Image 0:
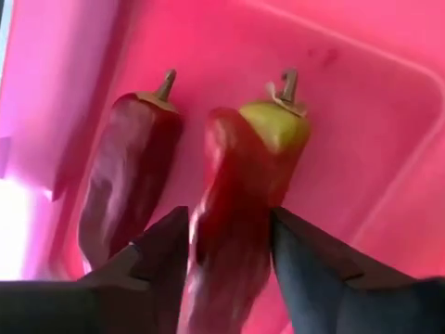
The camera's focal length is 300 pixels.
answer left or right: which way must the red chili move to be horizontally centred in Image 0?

right

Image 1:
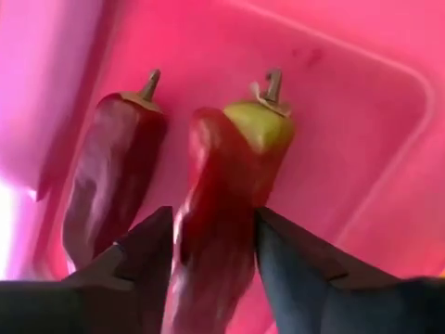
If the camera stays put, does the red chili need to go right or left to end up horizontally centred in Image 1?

right

